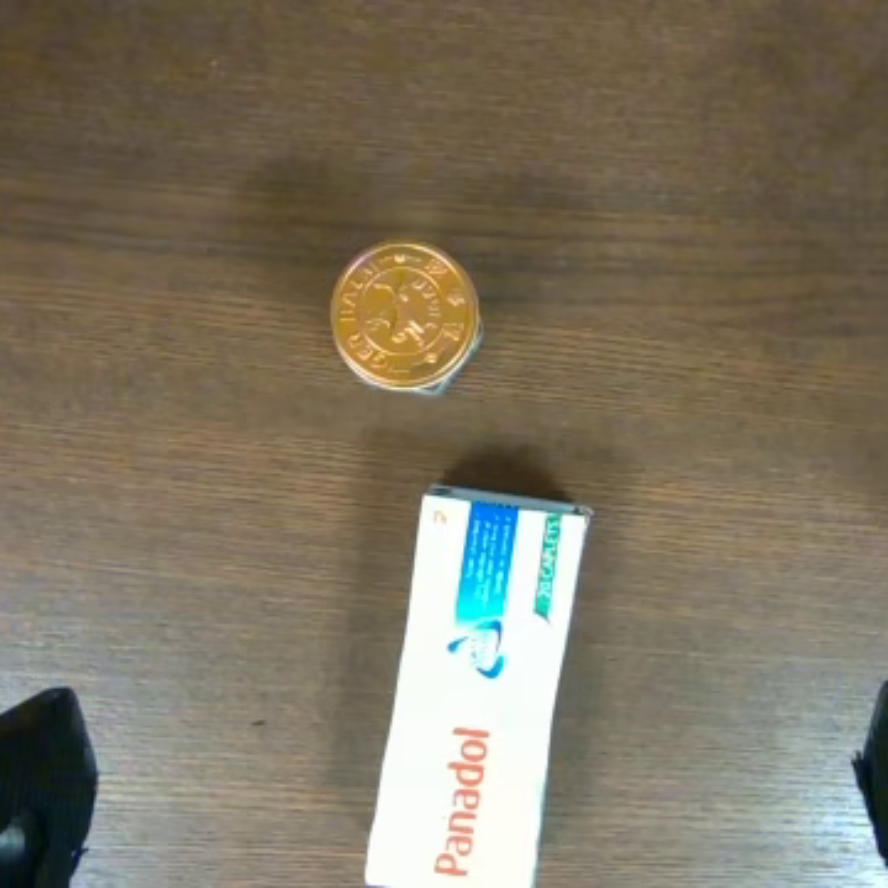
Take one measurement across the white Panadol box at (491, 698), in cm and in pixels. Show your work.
Actual size ≈ 4.4 cm
Endpoints: (399, 684), (550, 707)
Size in pixels = √((550 - 399)² + (707 - 684)²) = 153 px
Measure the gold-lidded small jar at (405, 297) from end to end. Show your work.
Actual size ≈ 3.9 cm
Endpoints: (405, 242), (405, 390)
Size in pixels = 390 - 242 = 148 px
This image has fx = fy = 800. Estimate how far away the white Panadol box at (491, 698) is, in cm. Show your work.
Depth = focal length · actual size / size in pixels = 800 · 4.4 / 153 = 23.0 cm
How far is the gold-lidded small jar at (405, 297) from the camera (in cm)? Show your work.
Depth = focal length · actual size / size in pixels = 800 · 3.9 / 148 = 21.1 cm
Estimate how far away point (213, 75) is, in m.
0.26
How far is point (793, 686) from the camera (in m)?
0.27
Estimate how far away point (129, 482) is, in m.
0.26
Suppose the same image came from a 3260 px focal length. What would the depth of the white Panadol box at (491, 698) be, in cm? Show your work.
Depth = focal length · actual size / size in pixels = 3260 · 4.4 / 153 = 93.8 cm
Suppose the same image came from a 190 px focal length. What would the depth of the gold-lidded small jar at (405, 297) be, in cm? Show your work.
Depth = focal length · actual size / size in pixels = 190 · 3.9 / 148 = 5.0 cm
